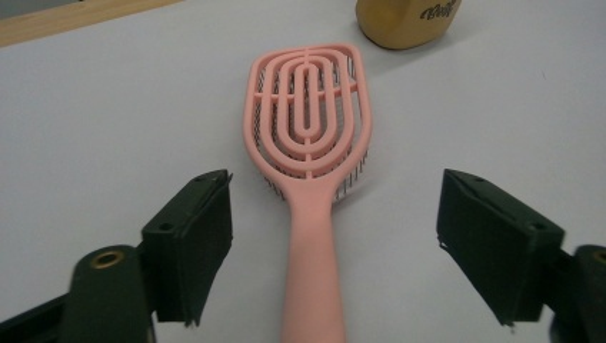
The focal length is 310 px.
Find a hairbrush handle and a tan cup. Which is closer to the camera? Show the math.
Hairbrush handle: pixel (315, 323), depth ~ 12.1 cm
Tan cup: pixel (400, 23), depth ~ 24.0 cm
Comparison: 12.1 < 24.0
Closer to the camera: hairbrush handle
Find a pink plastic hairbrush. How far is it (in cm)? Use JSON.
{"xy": [308, 117], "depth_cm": 18.2}
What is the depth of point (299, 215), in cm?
15.2
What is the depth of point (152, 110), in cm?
22.7
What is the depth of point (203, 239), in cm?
7.8
